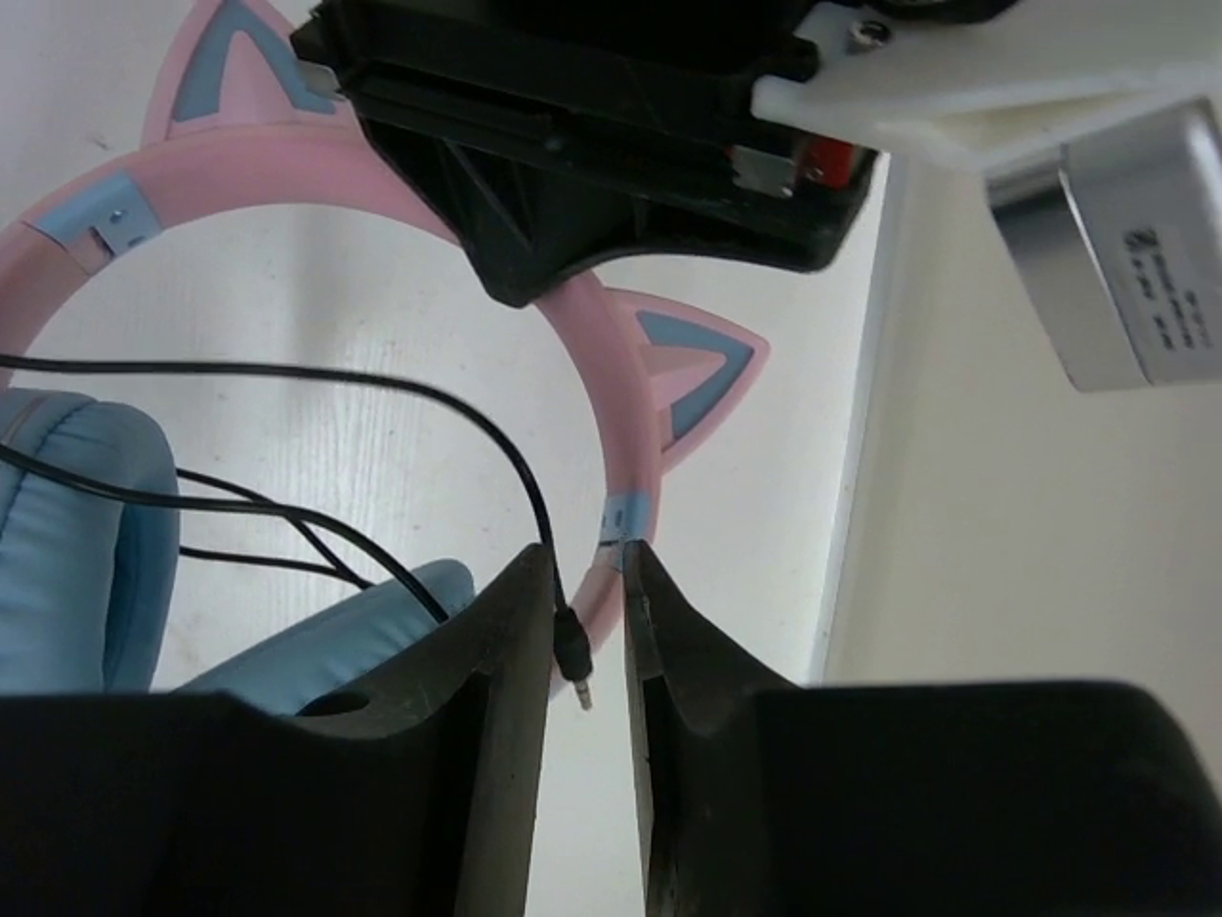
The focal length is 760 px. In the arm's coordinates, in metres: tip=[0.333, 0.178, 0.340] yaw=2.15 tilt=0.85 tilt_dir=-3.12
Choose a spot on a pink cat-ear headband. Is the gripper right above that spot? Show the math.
Pink cat-ear headband: at (239, 134)
Spot straight below the gripper: (313, 411)
Gap right in the image ≈ -0.048 m
Gap up in the image ≈ 0.092 m
Image right, in the arm's axes = (cos(yaw), sin(yaw)) = (cos(2.15), sin(2.15)) = (-0.547, 0.837)
Image up, in the arm's axes = (-sin(yaw), cos(yaw)) = (-0.837, -0.547)
Move = gap right * image right + gap up * image up = -0.048 * (-0.547, 0.837) + 0.092 * (-0.837, -0.547) = (-0.051, -0.090) m
Goal = tip + move = (0.333, 0.178) + (-0.051, -0.090) = (0.282, 0.088) m
Distance to move = sqrt((-0.051)^2 + (-0.090)^2) = 0.103 m
Lined up (within 0.02 m)? 0.103 >= 0.02, so no
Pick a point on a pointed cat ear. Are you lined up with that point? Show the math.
Pointed cat ear: at (701, 362)
Spot straight below the gripper: (313, 411)
Gap right in the image ≈ 0.060 m
Gap up in the image ≈ 0.035 m
Image right, in the arm's axes = (cos(yaw), sin(yaw)) = (cos(2.15), sin(2.15)) = (-0.547, 0.837)
Image up, in the arm's axes = (-sin(yaw), cos(yaw)) = (-0.837, -0.547)
Move = gap right * image right + gap up * image up = 0.060 * (-0.547, 0.837) + 0.035 * (-0.837, -0.547) = (-0.062, 0.031) m
Goal = tip + move = (0.333, 0.178) + (-0.062, 0.031) = (0.271, 0.209) m
Distance to move = sqrt((-0.062)^2 + 0.031^2) = 0.069 m
Lined up (within 0.02 m)? 0.069 >= 0.02, so no
